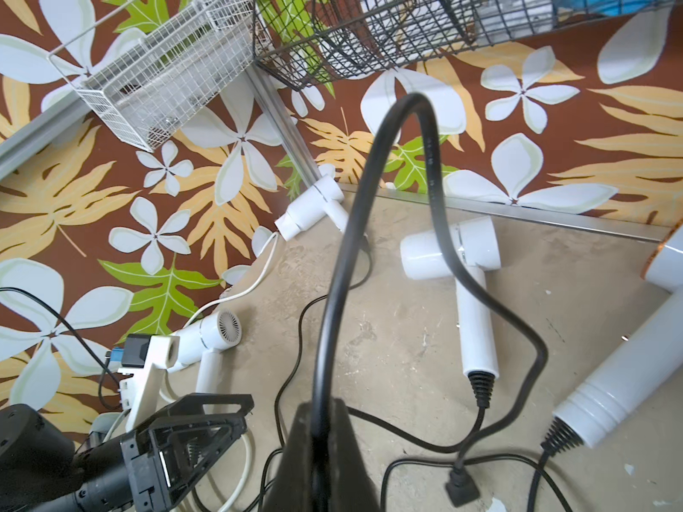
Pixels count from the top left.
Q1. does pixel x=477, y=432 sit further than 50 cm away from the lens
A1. no

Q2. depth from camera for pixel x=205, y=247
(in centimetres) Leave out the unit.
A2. 63.3

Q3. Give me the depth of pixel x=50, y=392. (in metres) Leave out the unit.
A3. 0.479

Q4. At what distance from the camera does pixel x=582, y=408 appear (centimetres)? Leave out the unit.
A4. 27.3

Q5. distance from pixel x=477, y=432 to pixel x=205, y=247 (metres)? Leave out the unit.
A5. 0.587

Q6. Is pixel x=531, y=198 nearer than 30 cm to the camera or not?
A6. no

